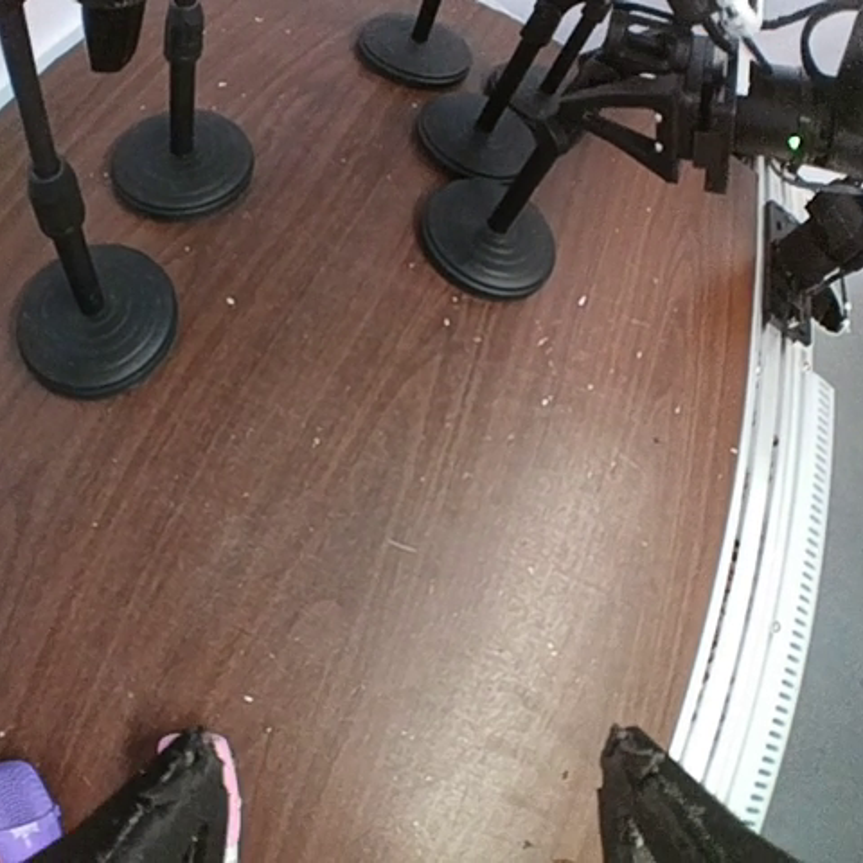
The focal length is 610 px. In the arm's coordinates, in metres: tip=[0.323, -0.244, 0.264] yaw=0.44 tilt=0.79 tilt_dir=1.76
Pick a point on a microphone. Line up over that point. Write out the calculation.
Microphone: pixel (18, 817)
Going straight down, the gripper lands at: (308, 683)
Offset right in the image ≈ -0.155 m
Offset up in the image ≈ -0.084 m
Image right, in the arm's axes = (cos(yaw), sin(yaw)) = (cos(0.44), sin(0.44)) = (0.905, 0.426)
Image up, in the arm's axes = (-sin(yaw), cos(yaw)) = (-0.426, 0.905)
Move = offset right × image right + offset up × image up = -0.155 × (0.905, 0.426) + (-0.084) × (-0.426, 0.905) = (-0.104, -0.142) m
Goal = tip + move = (0.323, -0.244) + (-0.104, -0.142) = (0.219, -0.386) m
Length of the move = √((-0.104)² + (-0.142)²) = 0.176 m
Lined up already (within 0.02 m)? 0.176 ≥ 0.02, so no
